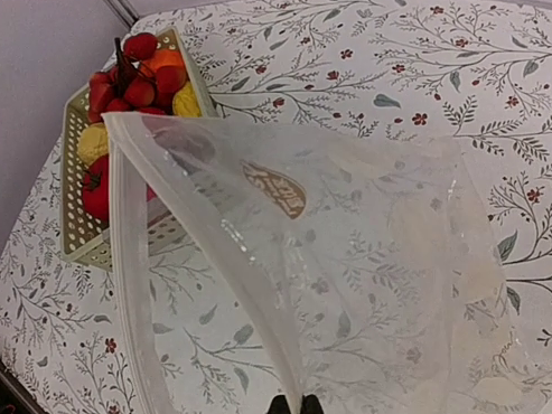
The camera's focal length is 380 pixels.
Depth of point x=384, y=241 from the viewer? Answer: 32.2 centimetres.
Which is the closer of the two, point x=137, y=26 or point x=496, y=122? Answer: Point x=496, y=122.
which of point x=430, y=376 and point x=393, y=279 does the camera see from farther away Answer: Point x=393, y=279.
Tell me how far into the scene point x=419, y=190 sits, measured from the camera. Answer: 33.7 centimetres.
